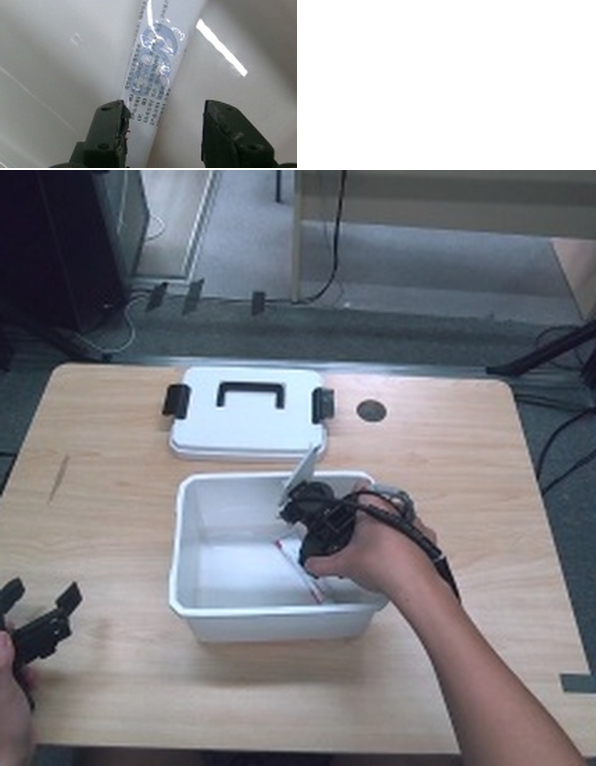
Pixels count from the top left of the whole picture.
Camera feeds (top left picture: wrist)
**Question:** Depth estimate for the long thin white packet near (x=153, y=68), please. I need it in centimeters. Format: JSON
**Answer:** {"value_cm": 14}

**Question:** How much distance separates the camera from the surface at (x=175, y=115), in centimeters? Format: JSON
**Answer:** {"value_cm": 15}

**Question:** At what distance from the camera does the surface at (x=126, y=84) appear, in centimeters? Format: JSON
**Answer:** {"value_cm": 14}

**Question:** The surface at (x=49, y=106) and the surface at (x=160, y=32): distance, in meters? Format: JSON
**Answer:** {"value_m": 0.06}

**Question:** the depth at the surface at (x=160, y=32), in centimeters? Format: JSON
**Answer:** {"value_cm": 14}

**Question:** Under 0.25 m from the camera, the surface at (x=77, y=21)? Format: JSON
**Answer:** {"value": true}

